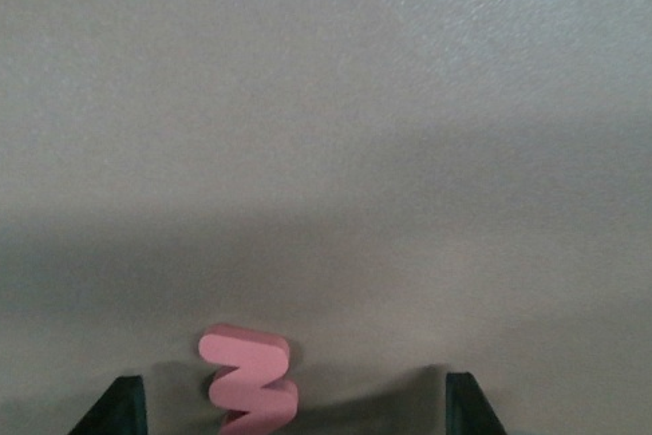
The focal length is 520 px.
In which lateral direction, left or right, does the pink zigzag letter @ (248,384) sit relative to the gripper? Left, no doubt.
